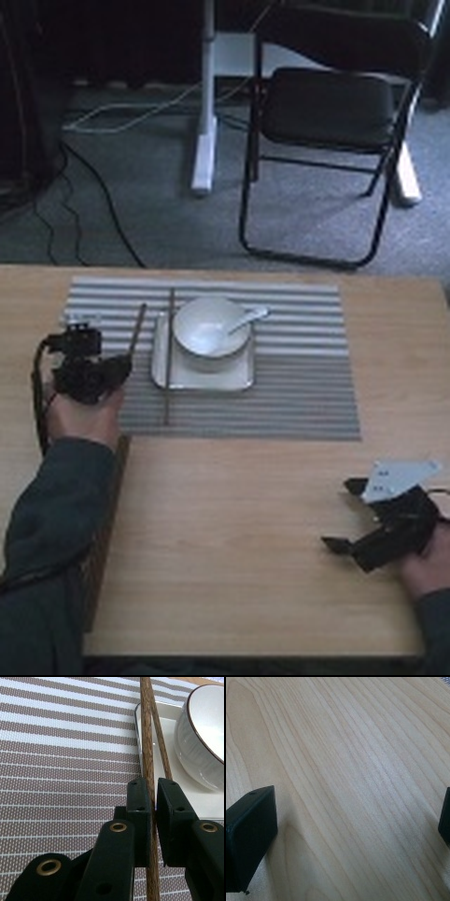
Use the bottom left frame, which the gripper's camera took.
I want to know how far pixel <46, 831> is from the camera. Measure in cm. Its depth is about 16.8 centimetres.
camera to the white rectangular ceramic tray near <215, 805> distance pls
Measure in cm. 21.5 centimetres or so.
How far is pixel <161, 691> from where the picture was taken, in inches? I'd say 11.1 inches.
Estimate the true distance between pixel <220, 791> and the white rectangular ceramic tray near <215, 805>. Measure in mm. Estimated: 35 millimetres.
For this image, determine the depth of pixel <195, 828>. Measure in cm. Depth: 6.9 centimetres.
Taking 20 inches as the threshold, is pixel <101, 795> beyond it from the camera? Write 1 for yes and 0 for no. 0
